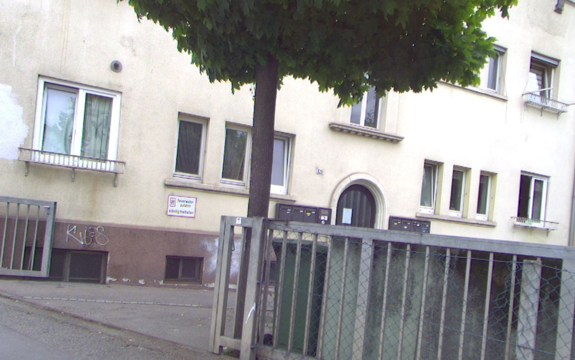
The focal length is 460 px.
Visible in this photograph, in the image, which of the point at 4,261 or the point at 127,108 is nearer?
the point at 4,261

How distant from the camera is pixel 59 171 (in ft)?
23.7

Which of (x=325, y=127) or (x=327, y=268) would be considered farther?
(x=325, y=127)

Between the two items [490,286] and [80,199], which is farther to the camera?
[80,199]

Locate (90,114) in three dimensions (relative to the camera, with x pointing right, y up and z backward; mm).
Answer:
(-3190, 1011, -7609)

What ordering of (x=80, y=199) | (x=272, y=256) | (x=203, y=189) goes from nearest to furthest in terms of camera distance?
(x=272, y=256), (x=80, y=199), (x=203, y=189)

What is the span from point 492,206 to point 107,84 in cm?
896

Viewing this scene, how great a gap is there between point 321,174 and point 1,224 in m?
5.51

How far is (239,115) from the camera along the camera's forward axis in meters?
8.53

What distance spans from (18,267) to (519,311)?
675 centimetres

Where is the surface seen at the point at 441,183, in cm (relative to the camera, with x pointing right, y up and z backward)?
(351, -8, -1056)

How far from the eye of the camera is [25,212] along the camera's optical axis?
7.01 m

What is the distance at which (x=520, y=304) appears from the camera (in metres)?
2.97

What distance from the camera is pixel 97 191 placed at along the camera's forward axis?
7463mm

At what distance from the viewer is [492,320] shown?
3.02 m

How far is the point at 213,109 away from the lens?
832 centimetres

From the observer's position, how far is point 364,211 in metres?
11.2

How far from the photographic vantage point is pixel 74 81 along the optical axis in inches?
291

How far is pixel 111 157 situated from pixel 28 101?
4.61 feet

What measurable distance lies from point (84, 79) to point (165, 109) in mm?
1296

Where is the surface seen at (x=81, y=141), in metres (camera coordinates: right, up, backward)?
(-3.28, 0.58, -7.42)

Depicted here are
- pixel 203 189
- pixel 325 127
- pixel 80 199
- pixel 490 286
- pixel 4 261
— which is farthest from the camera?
pixel 325 127

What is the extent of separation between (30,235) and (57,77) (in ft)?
7.76
